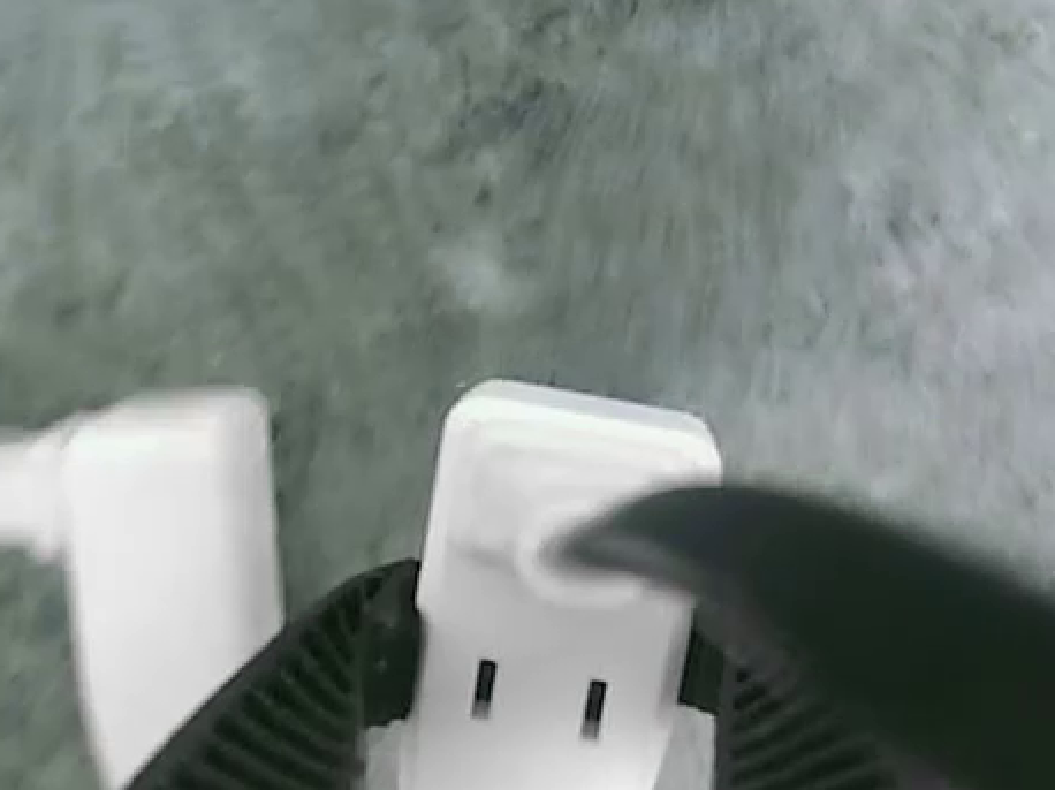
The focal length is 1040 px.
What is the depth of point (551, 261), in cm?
16.1
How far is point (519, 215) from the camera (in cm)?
15.9
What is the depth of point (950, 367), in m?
0.174
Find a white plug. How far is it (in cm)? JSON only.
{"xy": [537, 733], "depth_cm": 12.3}
